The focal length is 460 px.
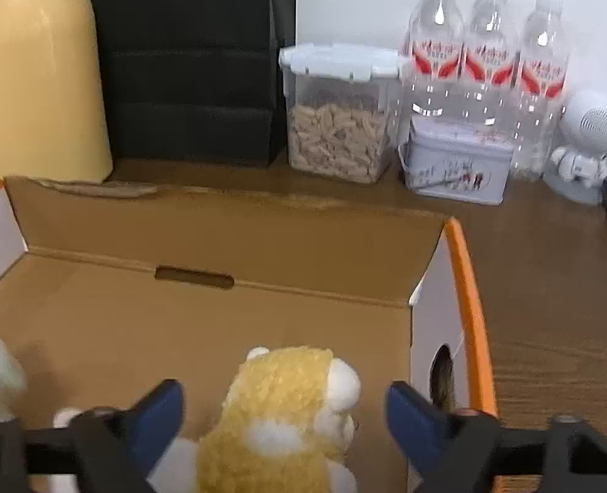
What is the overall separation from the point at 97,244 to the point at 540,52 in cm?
48.5

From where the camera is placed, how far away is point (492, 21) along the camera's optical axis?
0.445 meters

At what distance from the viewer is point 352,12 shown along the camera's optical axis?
1.617 ft

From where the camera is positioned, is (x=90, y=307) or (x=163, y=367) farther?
(x=90, y=307)

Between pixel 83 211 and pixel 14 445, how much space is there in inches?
10.37

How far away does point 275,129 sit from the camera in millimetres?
481

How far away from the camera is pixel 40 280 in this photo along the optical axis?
30.3 cm

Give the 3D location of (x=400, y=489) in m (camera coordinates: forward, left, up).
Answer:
(0.190, -0.046, -0.112)

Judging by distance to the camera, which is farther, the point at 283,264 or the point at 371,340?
the point at 283,264

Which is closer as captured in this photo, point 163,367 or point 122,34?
point 163,367

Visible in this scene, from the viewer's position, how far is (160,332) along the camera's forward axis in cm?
27.0

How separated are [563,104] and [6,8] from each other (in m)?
0.587

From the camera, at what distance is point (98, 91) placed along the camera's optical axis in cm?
41.7

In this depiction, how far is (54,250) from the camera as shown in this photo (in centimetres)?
32.7

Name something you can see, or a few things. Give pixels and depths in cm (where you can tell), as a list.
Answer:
- small tin [459, 165]: 43.0 cm
- black paper bag [187, 13]: 42.1 cm
- yellow-and-white plush toy [279, 434]: 15.0 cm
- yellow thermos jug [32, 44]: 32.9 cm
- clear food jar [338, 119]

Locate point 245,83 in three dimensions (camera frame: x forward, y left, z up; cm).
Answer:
(44.8, 5.8, 16.7)

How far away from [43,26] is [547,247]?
0.497 meters

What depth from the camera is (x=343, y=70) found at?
1.305ft
